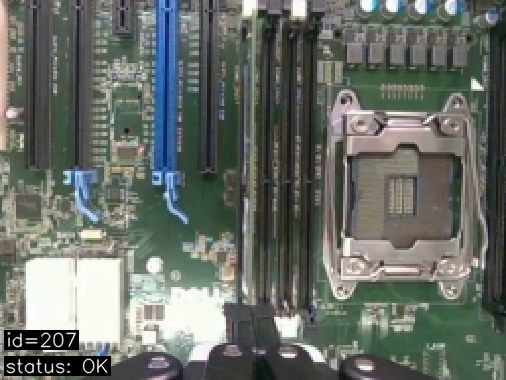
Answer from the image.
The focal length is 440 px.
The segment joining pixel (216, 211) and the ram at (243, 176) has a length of 22 mm.
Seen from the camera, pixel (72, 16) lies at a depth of 201 mm.
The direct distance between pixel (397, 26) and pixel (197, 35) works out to 100 mm.
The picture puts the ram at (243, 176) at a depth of 217 mm.
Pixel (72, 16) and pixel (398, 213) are 184 mm apart.
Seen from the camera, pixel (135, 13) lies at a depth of 211 mm.
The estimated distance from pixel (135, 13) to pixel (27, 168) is 93 mm.
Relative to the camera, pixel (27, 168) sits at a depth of 211 mm.
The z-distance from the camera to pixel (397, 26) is 222 mm.
